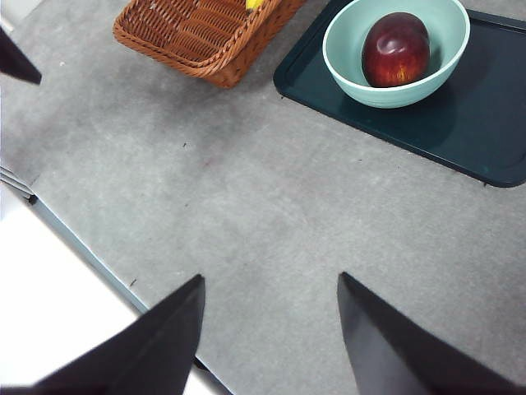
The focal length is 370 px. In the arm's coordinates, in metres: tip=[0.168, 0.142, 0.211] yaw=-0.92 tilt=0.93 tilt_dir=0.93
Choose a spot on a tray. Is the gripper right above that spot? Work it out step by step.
Tray: at (477, 140)
Spot straight below the gripper: (355, 353)
Offset right in the picture ≈ 0.121 m
Offset up in the picture ≈ 0.162 m
Picture right, in the arm's axes = (cos(yaw), sin(yaw)) = (cos(-0.92), sin(-0.92)) = (0.606, -0.796)
Picture up, in the arm's axes = (-sin(yaw), cos(yaw)) = (0.796, 0.606)
Move = offset right × picture right + offset up × picture up = 0.121 × (0.606, -0.796) + 0.162 × (0.796, 0.606) = (0.202, 0.002) m
Target = tip + move = (0.168, 0.142) + (0.202, 0.002) = (0.370, 0.144) m
Length of the move = √(0.202² + 0.002²) = 0.202 m
Lined up (within 0.02 m)? 0.202 ≥ 0.02, so no
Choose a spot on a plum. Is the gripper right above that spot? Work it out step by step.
Plum: at (396, 49)
Spot straight below the gripper: (355, 353)
Offset right in the picture ≈ 0.069 m
Offset up in the picture ≈ 0.231 m
Picture right, in the arm's axes = (cos(yaw), sin(yaw)) = (cos(-0.92), sin(-0.92)) = (0.606, -0.796)
Picture up, in the arm's axes = (-sin(yaw), cos(yaw)) = (0.796, 0.606)
Move = offset right × picture right + offset up × picture up = 0.069 × (0.606, -0.796) + 0.231 × (0.796, 0.606) = (0.226, 0.085) m
Target = tip + move = (0.168, 0.142) + (0.226, 0.085) = (0.394, 0.227) m
Length of the move = √(0.226² + 0.085²) = 0.241 m
Lined up (within 0.02 m)? 0.241 ≥ 0.02, so no
